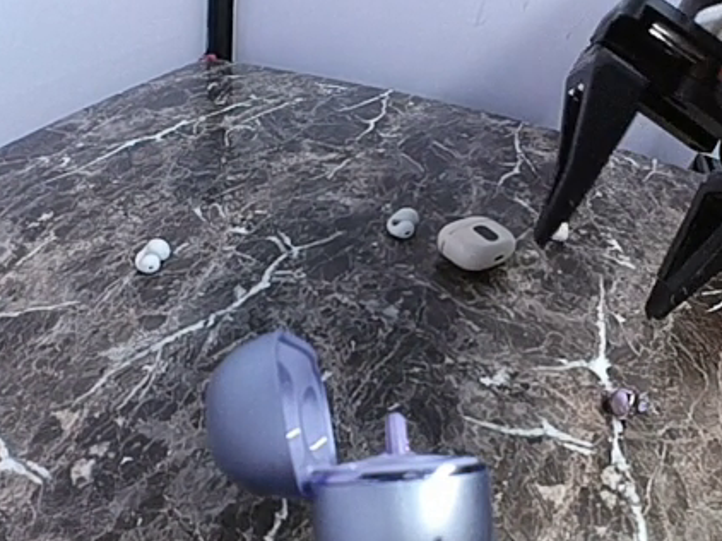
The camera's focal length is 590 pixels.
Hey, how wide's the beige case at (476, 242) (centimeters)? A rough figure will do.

6 cm

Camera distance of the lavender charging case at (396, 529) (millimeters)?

73 mm

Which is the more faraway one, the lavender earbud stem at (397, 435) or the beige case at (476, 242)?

The beige case

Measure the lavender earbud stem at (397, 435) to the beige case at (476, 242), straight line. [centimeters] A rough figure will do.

30 cm

